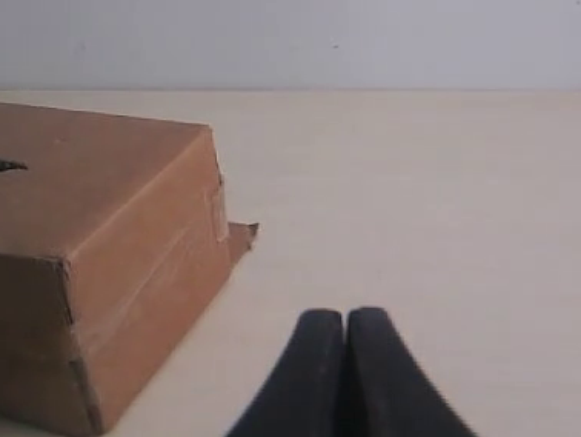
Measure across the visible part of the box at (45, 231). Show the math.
Actual size ≈ 17.4 cm
Edge pixels: (24, 421), (59, 110)
Size in the image = √((59 − 24)² + (421 − 110)²) = 313 px
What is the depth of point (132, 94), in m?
0.76
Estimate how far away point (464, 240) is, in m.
0.51
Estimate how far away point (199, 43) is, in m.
0.74
